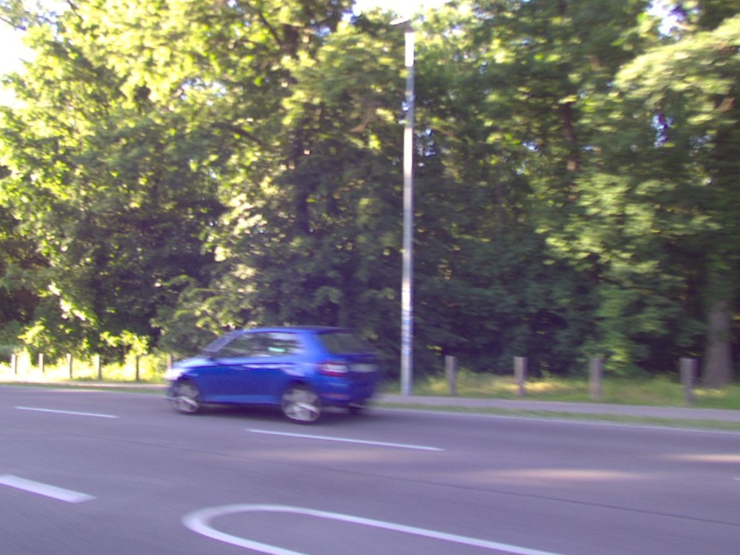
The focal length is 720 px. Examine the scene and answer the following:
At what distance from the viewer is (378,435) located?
9.57 metres

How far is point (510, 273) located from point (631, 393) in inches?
221

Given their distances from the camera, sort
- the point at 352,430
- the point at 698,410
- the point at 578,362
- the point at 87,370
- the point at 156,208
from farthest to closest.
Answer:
the point at 156,208 > the point at 87,370 > the point at 578,362 > the point at 698,410 > the point at 352,430

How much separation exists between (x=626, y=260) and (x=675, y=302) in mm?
1531

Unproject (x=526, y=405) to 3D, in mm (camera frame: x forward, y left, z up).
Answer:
(13663, -2837, -2298)

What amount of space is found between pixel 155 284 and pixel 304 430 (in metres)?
18.4

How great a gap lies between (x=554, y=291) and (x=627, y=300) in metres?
2.39

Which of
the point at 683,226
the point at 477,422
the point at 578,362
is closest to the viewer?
the point at 477,422

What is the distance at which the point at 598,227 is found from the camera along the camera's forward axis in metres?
18.4

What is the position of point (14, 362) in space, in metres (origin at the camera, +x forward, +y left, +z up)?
(29.15, 15.23, -3.48)

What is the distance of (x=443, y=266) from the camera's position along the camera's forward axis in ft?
73.0

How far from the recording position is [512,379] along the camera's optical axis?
1866 cm

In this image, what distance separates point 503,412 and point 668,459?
13.7ft

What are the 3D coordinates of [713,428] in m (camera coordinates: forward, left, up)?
(9.87, -4.36, -1.90)

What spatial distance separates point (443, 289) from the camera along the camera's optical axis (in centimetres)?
2077

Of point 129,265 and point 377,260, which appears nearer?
point 377,260

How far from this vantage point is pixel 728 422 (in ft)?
35.2

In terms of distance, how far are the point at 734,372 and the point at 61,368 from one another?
2210 cm

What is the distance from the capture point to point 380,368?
10.0m

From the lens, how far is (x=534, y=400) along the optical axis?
15239mm

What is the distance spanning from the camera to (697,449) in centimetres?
836

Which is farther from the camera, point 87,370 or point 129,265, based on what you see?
point 129,265
